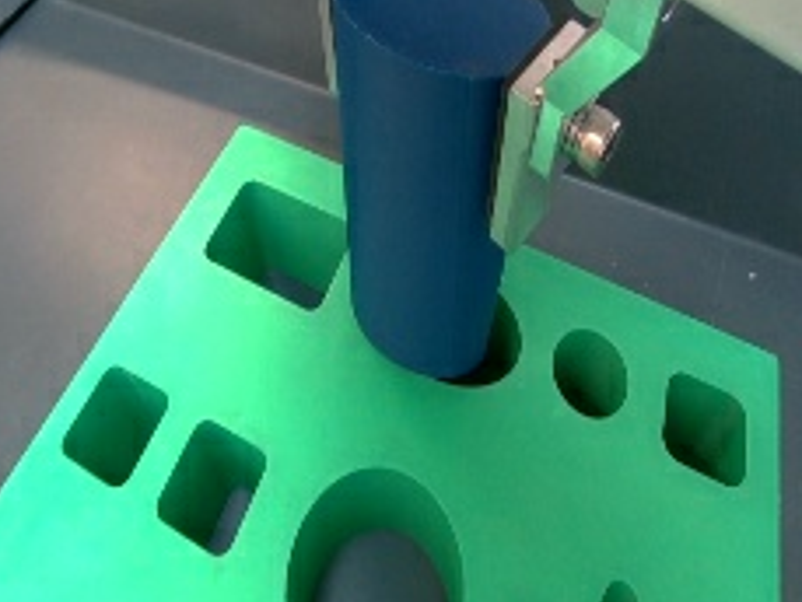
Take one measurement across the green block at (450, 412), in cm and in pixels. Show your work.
True size ≈ 24.9 cm
Edge pixels: (54, 412), (775, 412)
Apparent size = 775 − 54 = 721 px
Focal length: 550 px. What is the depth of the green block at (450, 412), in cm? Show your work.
Depth = focal length × true size ÷ apparent size = 550 × 24.9 ÷ 721 = 19.0 cm
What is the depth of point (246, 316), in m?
0.204
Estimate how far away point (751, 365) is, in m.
0.198
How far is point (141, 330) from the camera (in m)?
0.201
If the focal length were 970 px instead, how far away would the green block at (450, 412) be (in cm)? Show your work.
Depth = focal length × true size ÷ apparent size = 970 × 24.9 ÷ 721 = 33.5 cm
